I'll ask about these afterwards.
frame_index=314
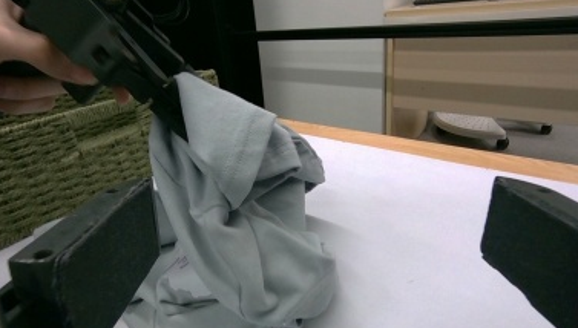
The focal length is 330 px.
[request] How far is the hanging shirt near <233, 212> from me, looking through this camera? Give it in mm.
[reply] 205
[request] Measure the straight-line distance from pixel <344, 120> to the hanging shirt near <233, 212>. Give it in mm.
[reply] 1526
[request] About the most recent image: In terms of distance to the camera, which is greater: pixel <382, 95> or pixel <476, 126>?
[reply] pixel <476, 126>
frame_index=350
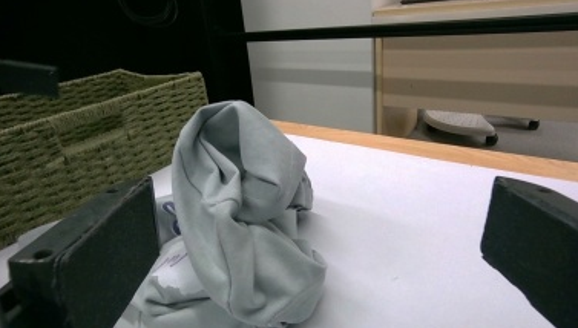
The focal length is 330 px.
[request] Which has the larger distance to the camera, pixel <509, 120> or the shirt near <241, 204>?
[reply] pixel <509, 120>
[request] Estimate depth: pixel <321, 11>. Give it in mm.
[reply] 1470
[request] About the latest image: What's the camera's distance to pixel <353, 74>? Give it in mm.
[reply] 1529
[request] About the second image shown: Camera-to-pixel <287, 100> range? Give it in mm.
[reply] 1788
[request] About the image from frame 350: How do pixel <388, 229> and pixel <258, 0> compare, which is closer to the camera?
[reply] pixel <388, 229>
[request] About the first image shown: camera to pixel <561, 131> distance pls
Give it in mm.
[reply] 1824
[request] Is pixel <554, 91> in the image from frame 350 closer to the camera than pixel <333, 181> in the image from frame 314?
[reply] no
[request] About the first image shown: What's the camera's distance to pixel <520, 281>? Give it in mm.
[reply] 79
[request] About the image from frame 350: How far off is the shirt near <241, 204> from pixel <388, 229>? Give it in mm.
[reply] 170
